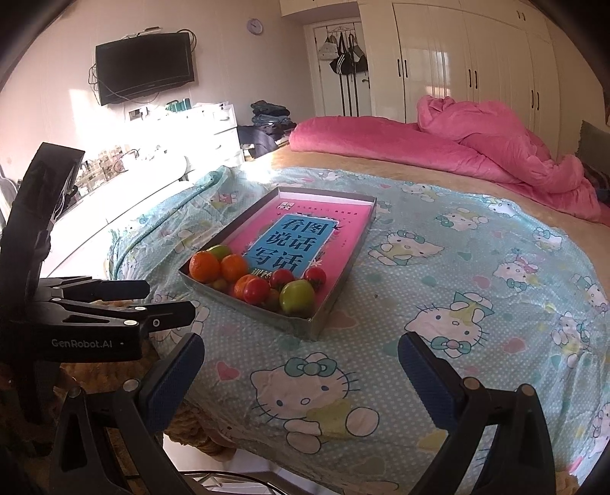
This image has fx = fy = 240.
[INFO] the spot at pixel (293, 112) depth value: 257.6 cm
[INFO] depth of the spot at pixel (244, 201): 53.7 cm
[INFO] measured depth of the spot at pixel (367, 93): 248.7 cm
